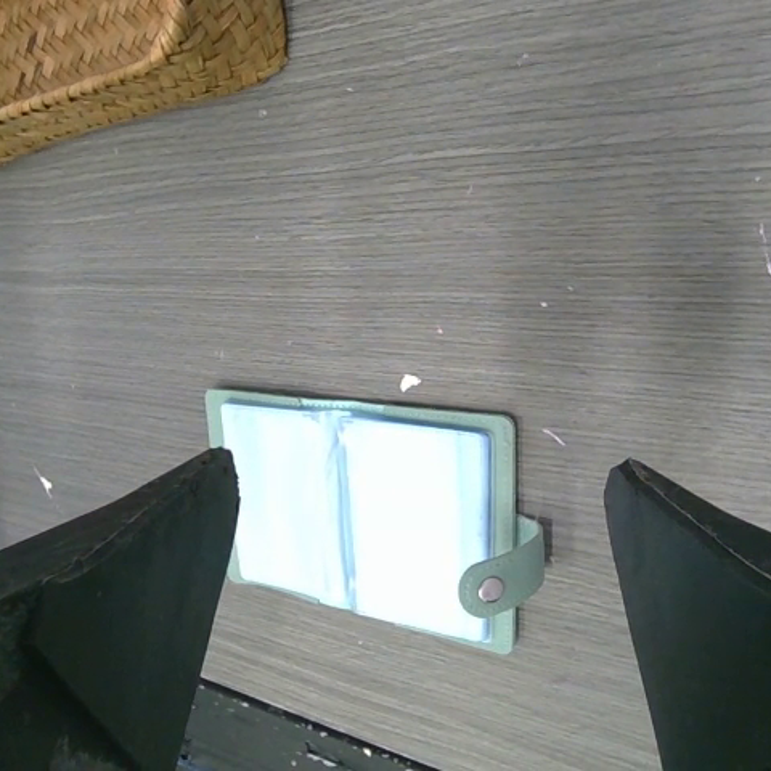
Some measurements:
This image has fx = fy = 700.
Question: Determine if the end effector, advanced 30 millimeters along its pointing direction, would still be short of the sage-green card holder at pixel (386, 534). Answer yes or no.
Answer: Yes

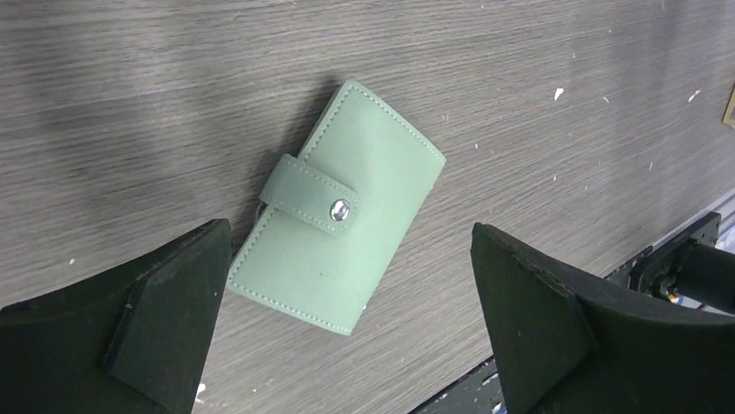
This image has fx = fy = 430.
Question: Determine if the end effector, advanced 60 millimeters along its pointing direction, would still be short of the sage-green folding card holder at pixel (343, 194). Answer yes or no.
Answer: No

